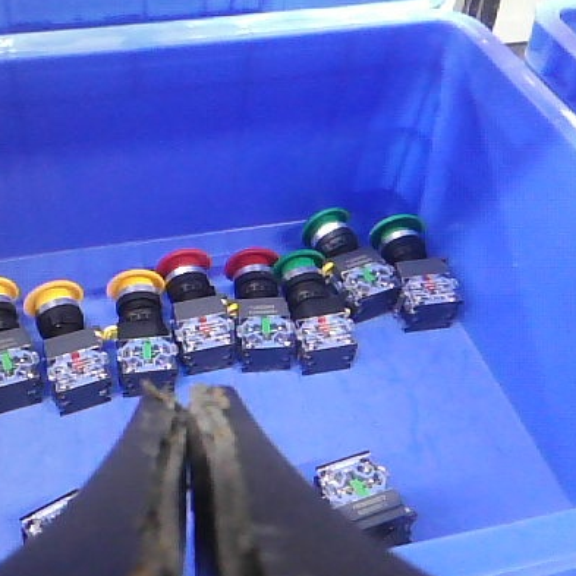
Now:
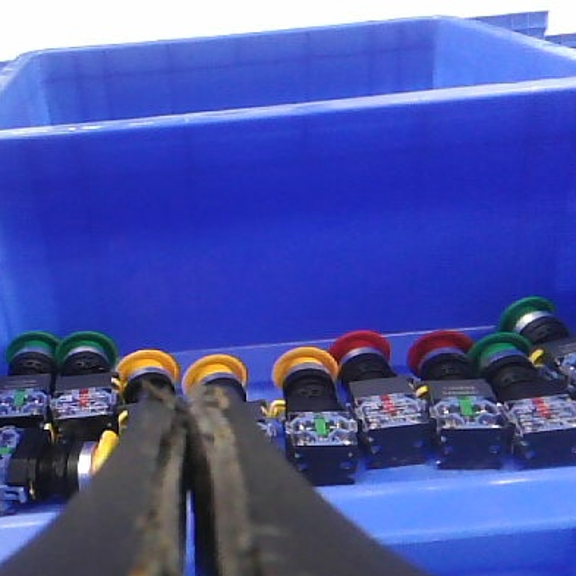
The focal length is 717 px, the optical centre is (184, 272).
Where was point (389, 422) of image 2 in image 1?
[203, 344]
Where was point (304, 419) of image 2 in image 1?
[133, 345]
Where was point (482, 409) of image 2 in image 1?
[278, 327]
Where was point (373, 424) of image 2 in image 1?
[190, 346]
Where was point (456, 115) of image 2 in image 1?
[279, 50]
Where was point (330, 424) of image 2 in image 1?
[155, 348]
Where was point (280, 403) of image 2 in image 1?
[113, 329]
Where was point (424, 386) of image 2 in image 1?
[234, 303]
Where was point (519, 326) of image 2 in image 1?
[318, 236]
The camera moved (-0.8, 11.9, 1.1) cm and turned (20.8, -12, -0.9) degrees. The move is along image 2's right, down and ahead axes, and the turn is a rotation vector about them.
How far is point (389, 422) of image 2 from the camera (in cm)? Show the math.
Same point in image 1: (203, 344)
Lens distortion: small
Corrected for the turn = (203, 344) rotated by (-20.8, 12, 0.9) degrees = (366, 640)
Parallax in y = 640 - 422 = 218 px
Pixels from centre = 640 - 272 = 368 px
Depth = (focal length * move down - pixels from centre * move ahead) / parallax = (717 * 11.9 - 368 * 1.1) / 218 = (8532.3 - 404.8) / 218 = 8127.5 / 218 = 37.3 cm
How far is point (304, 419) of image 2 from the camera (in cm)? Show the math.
Same point in image 1: (133, 345)
Lens distortion: small
Corrected for the turn = (133, 345) rotated by (-20.8, 12, 0.9) degrees = (285, 634)
Parallax in y = 634 - 419 = 215 px
Pixels from centre = 634 - 272 = 362 px
Depth = (focal length * move down - pixels from centre * move ahead) / parallax = (717 * 11.9 - 362 * 1.1) / 215 = (8532.3 - 398.2) / 215 = 8134.1 / 215 = 37.8 cm
